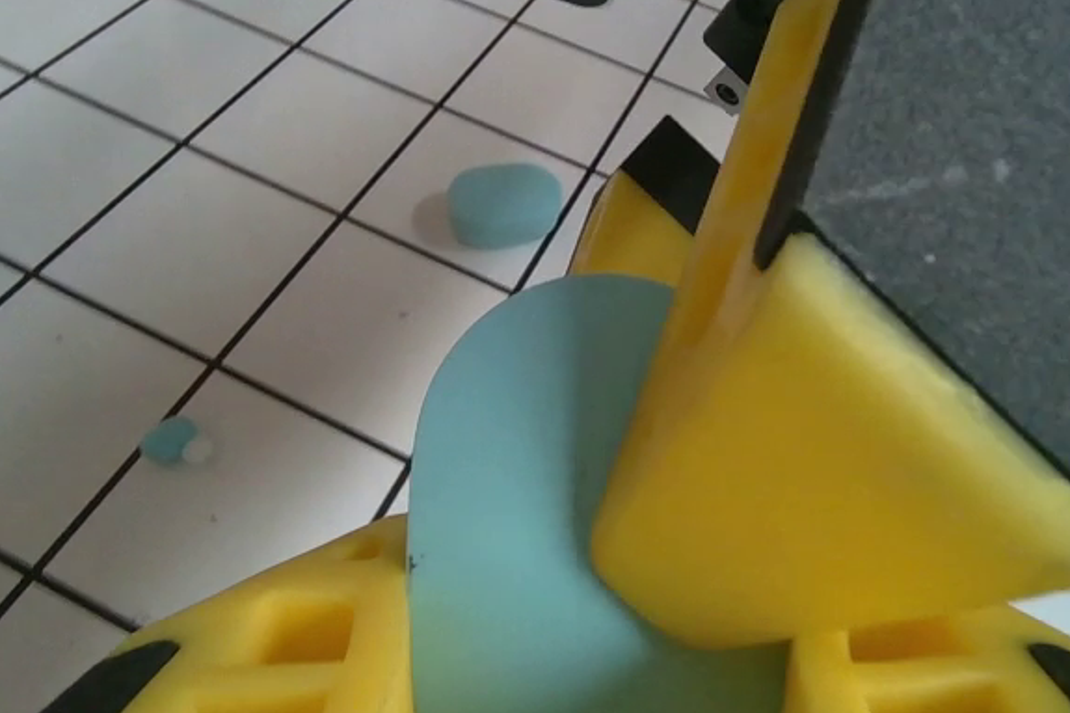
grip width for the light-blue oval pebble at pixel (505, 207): 57 millimetres
